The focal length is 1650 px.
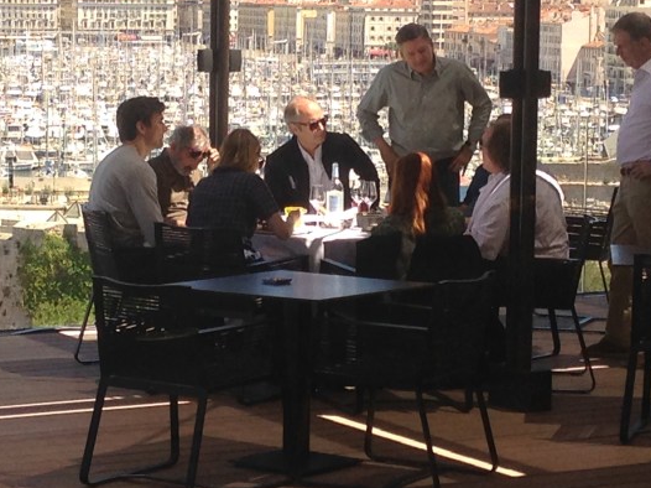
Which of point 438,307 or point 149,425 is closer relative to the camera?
point 438,307

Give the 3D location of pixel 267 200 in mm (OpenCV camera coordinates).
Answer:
(-265, -202, 7557)

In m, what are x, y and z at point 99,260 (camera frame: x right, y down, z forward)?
(-1.09, 0.08, 7.96)

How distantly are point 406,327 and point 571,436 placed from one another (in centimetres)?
129

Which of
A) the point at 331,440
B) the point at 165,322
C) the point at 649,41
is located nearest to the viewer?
the point at 165,322

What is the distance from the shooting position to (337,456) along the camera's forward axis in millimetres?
6385

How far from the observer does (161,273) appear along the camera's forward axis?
7583 millimetres

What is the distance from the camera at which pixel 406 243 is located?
688 cm

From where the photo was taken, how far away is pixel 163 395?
765 cm

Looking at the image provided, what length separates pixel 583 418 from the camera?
7.24m

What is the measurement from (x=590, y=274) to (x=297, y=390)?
6205 millimetres

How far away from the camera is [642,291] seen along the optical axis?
6.56 metres

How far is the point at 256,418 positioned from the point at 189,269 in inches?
30.1

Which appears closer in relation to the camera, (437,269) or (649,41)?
(437,269)

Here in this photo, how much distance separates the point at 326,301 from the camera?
227 inches

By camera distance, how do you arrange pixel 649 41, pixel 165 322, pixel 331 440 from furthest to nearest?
pixel 649 41
pixel 331 440
pixel 165 322

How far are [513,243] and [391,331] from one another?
1.60m

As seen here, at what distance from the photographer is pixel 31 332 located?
31.0ft

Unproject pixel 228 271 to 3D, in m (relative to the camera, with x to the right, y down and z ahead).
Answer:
(-0.43, 0.12, 7.33)

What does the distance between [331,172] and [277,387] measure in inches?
65.7

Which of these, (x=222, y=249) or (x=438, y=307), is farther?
(x=222, y=249)

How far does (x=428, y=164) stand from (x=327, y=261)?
95 centimetres

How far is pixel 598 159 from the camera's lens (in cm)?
1194
